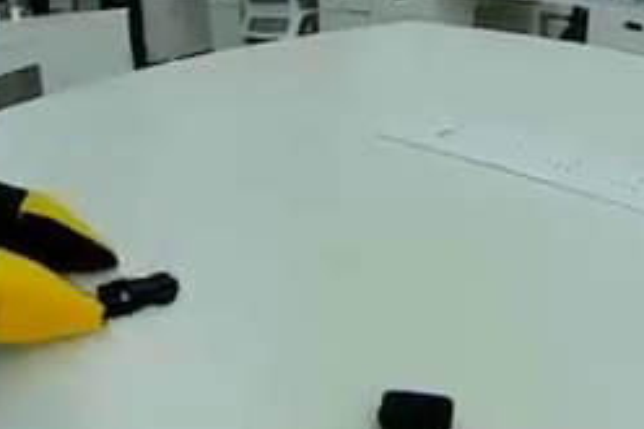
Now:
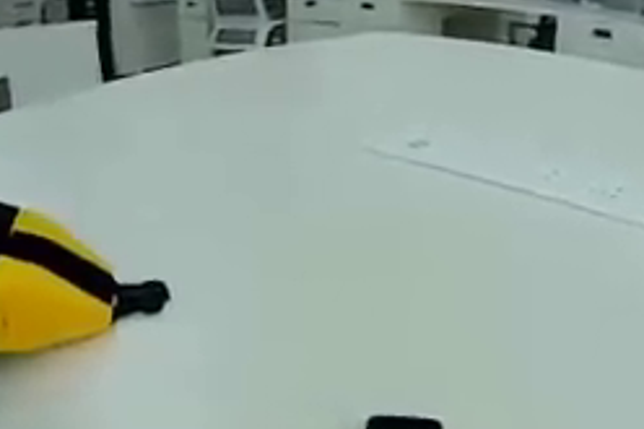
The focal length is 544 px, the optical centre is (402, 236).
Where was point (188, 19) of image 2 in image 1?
[220, 7]
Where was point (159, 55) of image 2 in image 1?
[192, 43]
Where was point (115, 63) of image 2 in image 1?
[147, 50]
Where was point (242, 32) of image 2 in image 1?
[274, 20]
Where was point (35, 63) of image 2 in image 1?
[66, 51]
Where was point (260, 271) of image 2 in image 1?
[283, 256]
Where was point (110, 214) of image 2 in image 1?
[137, 199]
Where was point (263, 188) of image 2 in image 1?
[288, 175]
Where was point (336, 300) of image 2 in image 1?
[355, 284]
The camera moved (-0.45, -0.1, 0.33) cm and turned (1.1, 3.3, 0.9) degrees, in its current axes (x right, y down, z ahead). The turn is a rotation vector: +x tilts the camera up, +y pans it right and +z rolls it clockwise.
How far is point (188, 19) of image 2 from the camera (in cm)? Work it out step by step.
Match in image 1: (220, 7)
Lens distortion: too large to triangulate
Estimated depth ≈ 346.7 cm
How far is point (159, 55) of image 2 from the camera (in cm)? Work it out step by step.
Match in image 1: (192, 43)
Lens distortion: too large to triangulate
Estimated depth ≈ 395.8 cm
